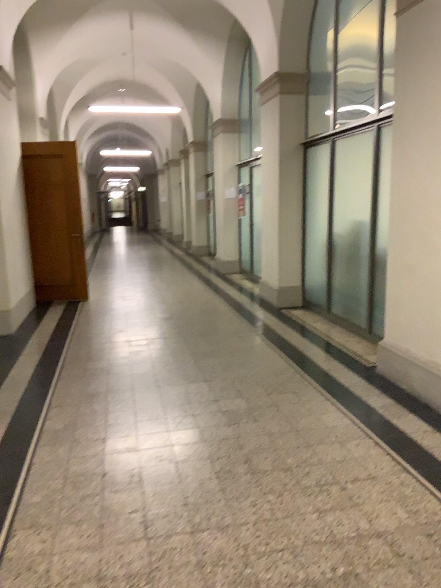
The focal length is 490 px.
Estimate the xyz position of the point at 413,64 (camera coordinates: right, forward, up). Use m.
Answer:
(1.39, 3.49, 1.60)

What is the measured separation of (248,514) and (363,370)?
2229 mm

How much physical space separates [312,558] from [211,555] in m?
0.42

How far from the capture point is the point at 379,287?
407 cm

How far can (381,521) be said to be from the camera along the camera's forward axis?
2.24 m

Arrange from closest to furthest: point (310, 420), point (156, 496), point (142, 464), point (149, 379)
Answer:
1. point (156, 496)
2. point (142, 464)
3. point (310, 420)
4. point (149, 379)

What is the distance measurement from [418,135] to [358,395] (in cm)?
198

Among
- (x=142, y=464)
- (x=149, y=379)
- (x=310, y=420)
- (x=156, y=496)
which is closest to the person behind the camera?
(x=156, y=496)

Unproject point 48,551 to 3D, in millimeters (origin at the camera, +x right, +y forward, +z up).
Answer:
(-732, 2088, -1127)

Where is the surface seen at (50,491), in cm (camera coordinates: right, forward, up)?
(-87, 252, -105)

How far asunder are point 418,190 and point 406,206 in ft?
0.48

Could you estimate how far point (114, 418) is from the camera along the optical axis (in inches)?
132

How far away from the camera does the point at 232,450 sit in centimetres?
293

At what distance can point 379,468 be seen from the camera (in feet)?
8.81

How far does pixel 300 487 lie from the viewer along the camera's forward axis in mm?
2533

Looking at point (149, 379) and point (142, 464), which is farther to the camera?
point (149, 379)

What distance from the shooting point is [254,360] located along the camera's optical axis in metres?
4.50

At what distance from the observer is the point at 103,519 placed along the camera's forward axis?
2.30 m

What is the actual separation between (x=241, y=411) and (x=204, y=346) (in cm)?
146

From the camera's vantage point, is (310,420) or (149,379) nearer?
(310,420)

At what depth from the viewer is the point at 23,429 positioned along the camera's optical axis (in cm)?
322

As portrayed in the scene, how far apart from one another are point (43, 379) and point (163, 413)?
1319 mm
